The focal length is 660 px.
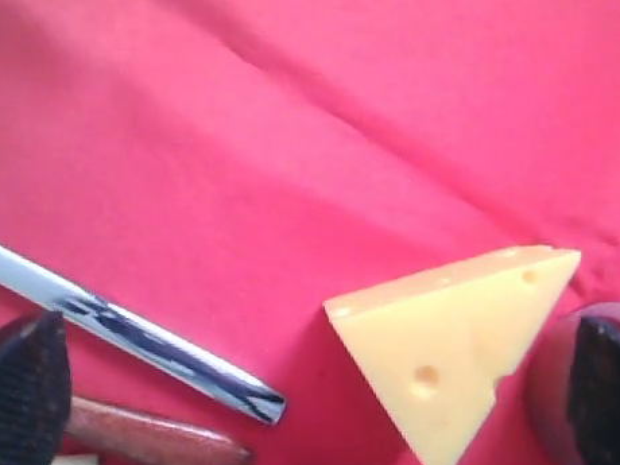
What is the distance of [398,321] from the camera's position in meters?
0.17

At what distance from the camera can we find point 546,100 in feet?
0.69

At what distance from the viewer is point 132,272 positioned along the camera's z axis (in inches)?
7.74

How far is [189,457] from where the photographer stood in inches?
7.64

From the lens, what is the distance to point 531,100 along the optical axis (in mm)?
208

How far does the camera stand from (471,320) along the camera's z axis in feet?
0.58

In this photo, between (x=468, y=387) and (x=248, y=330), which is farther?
(x=248, y=330)

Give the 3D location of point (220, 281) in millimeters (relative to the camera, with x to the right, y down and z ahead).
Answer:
(-27, 14, 199)

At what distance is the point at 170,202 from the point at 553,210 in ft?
0.39

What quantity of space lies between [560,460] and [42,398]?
156 millimetres

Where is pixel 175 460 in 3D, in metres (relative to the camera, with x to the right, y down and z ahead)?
(-0.038, 0.064, 0.194)

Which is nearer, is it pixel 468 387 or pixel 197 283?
pixel 468 387

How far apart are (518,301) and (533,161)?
5.4cm

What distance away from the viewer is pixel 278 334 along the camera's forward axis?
201mm

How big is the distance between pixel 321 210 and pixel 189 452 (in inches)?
3.08

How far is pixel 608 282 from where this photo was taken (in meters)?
0.21

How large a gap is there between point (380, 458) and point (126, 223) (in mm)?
103

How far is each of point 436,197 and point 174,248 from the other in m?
0.08

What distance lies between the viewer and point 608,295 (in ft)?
0.69

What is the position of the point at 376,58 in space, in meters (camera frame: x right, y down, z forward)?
(0.021, -0.054, 0.203)
